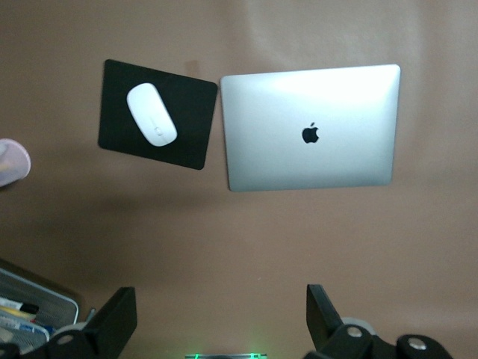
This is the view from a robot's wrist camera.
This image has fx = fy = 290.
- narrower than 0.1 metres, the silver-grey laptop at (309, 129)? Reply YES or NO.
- NO
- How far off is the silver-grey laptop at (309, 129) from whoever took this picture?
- Roughly 51.7 centimetres
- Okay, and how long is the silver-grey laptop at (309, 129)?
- Roughly 30.4 centimetres
